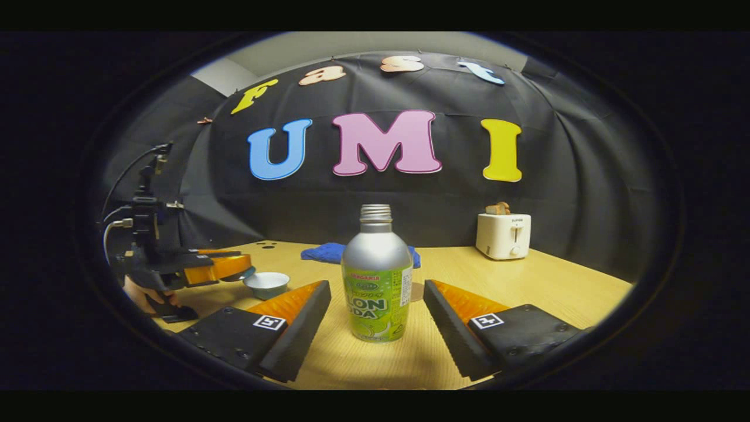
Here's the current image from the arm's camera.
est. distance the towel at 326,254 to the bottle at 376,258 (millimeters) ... 421
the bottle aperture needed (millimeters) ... 61
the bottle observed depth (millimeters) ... 146
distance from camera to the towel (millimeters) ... 530
